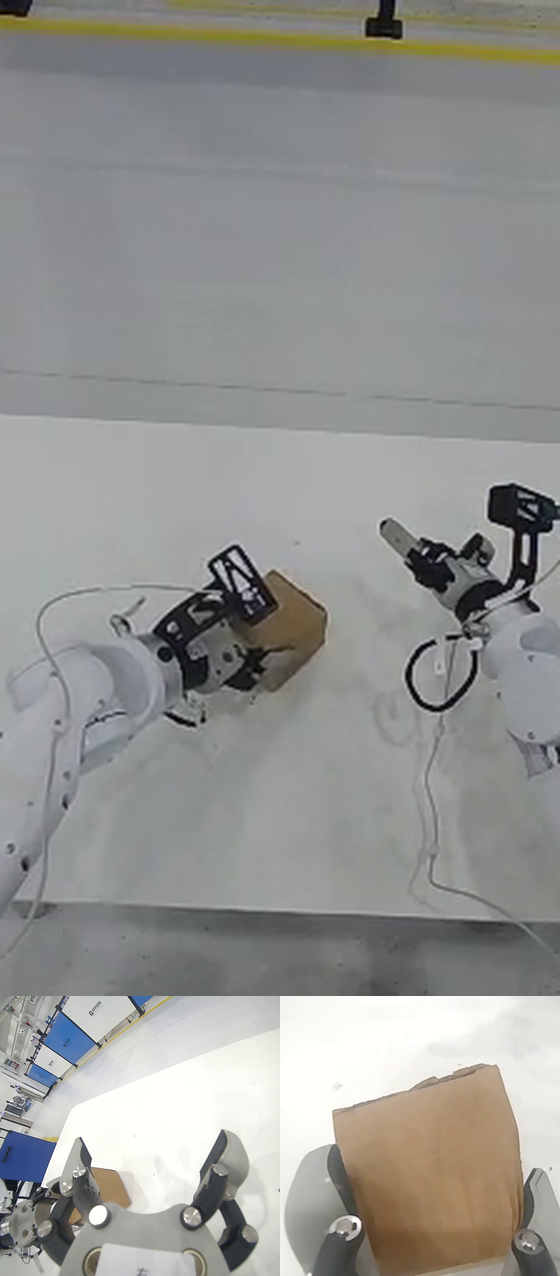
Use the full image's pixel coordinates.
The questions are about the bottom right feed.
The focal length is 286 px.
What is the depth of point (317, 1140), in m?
0.239
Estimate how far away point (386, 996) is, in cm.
27.6
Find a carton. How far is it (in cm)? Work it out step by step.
Location: (433, 1174)
Opposite edges: (412, 1088), (467, 1266)
Size in the image = √((467 - 412)² + (1266 - 1088)²) = 186 px
Physical size ≈ 7.8 cm
Distance from the camera = focal length × physical size / size in the image = 286 × 7.8 / 186 = 12.0 cm
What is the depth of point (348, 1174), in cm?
11.3
